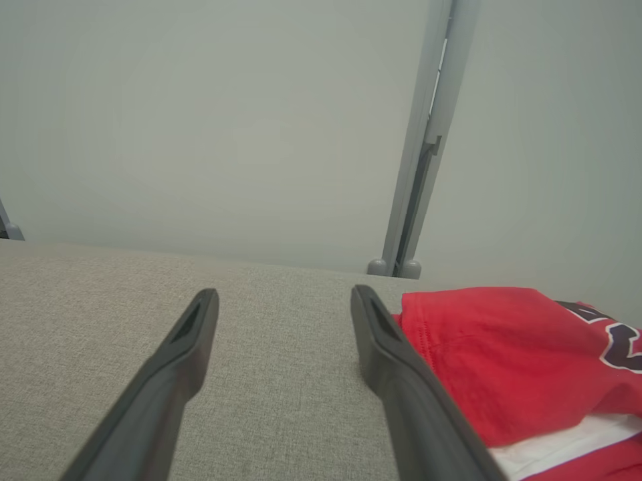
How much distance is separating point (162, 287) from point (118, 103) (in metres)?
0.460

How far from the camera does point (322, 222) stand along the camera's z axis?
0.718 metres

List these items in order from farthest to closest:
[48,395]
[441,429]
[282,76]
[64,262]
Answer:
[282,76] → [64,262] → [48,395] → [441,429]

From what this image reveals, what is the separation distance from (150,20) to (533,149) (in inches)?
28.10

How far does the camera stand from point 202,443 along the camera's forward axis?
0.217 m

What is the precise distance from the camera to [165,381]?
0.219ft

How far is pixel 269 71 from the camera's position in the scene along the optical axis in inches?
23.62

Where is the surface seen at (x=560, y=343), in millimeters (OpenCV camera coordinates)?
(169, 74, 247)

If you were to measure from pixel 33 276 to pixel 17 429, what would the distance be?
10.11 inches

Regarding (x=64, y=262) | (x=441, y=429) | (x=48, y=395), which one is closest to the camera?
(x=441, y=429)

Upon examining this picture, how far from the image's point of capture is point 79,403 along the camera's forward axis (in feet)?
0.765

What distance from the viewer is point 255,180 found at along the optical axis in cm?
68.3

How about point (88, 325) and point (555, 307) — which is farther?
point (88, 325)

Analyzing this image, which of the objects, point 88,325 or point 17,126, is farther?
point 17,126

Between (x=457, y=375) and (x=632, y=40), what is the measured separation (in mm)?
632

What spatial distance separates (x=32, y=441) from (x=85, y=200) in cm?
66.3

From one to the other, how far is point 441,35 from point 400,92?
0.100m

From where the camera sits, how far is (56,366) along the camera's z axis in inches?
10.35

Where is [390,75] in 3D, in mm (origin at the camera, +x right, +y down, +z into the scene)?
(115, -282, 601)

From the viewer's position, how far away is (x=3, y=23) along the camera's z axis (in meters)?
0.559

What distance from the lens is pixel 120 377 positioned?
0.259m

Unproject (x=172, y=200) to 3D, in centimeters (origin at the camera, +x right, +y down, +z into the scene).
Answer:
(-33.3, -9.1, 70.8)
